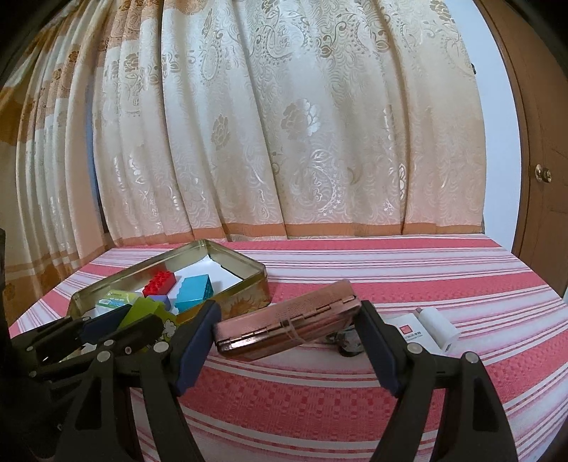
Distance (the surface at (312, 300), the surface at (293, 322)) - 13 mm
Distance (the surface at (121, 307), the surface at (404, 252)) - 430 mm
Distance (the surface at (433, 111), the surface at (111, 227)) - 977 mm
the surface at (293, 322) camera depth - 95 mm
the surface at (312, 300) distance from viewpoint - 99 mm
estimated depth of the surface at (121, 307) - 132 mm
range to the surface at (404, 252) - 371 mm
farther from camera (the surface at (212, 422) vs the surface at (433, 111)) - the surface at (433, 111)
